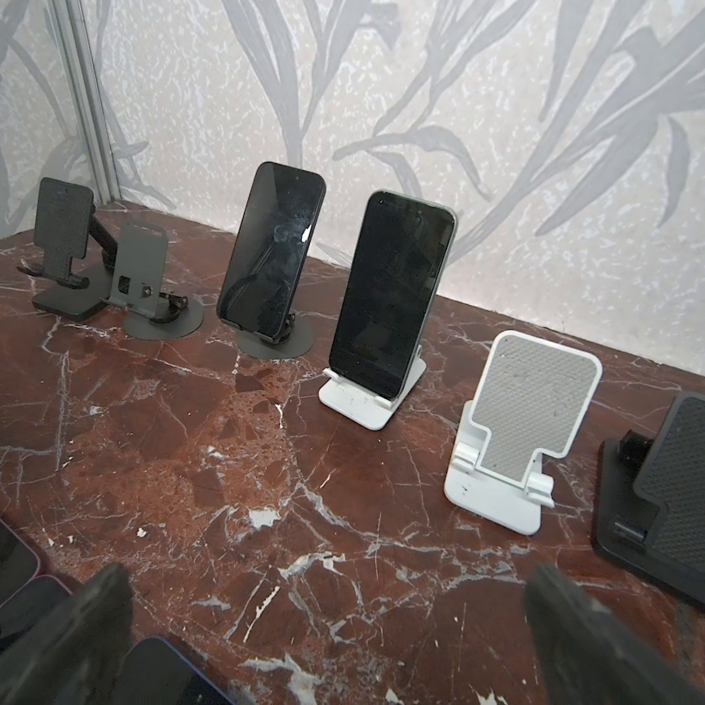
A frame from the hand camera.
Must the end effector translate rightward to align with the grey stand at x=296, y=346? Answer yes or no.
No

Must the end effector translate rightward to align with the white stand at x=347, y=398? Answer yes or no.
Yes

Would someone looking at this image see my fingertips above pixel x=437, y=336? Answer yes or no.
No.

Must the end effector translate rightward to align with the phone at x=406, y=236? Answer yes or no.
Yes

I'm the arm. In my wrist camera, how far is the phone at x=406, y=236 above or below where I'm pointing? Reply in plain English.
Roughly 0.030 metres up.

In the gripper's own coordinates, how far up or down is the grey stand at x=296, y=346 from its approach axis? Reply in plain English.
Shift 0.093 metres down.

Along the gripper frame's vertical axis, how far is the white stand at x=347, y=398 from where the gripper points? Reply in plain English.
It's 0.102 metres down in the gripper's frame.

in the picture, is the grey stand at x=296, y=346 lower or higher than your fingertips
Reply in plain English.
In the picture, the grey stand at x=296, y=346 appears higher than the fingertips.

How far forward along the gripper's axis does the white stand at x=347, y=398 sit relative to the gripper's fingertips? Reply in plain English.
0.239 metres from the fingertips.

